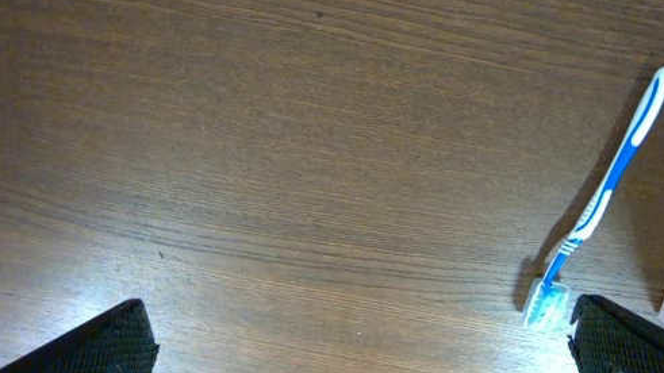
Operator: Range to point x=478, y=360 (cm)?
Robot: 32.4
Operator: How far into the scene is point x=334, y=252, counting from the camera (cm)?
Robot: 31.4
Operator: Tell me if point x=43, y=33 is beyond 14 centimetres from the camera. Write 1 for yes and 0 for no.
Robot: 1
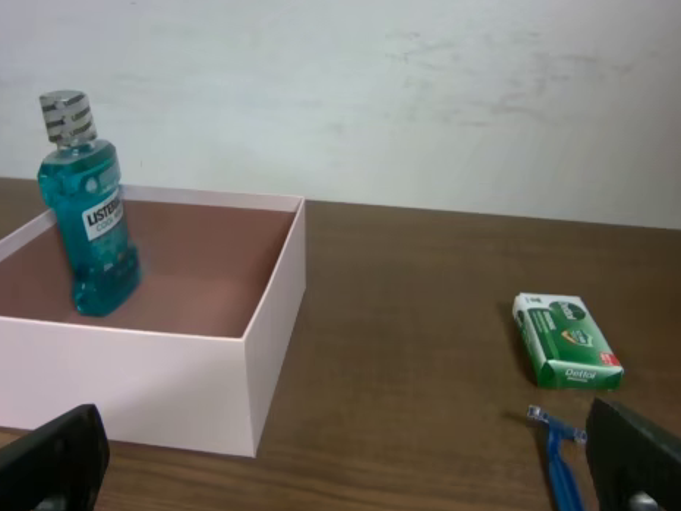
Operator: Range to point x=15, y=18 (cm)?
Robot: 57.0
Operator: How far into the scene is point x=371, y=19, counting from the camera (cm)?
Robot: 52.4
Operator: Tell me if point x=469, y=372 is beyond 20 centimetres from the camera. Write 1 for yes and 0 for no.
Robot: 1
